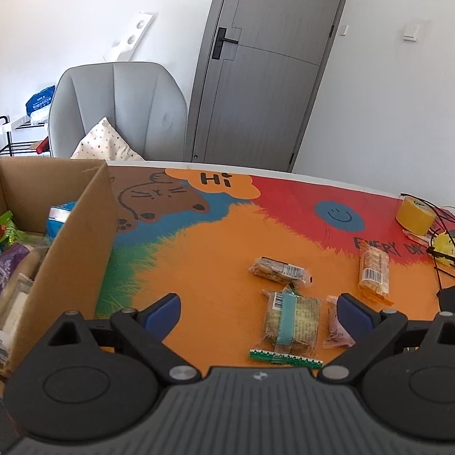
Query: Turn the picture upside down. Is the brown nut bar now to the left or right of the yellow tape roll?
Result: right
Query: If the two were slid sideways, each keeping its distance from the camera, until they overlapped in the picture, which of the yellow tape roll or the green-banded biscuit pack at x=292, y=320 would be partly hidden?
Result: the yellow tape roll
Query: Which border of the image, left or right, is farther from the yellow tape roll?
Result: left
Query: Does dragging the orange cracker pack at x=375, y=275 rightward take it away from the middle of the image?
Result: yes
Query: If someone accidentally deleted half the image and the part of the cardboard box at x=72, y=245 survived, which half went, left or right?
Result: right
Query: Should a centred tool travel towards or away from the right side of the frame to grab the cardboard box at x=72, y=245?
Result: away from
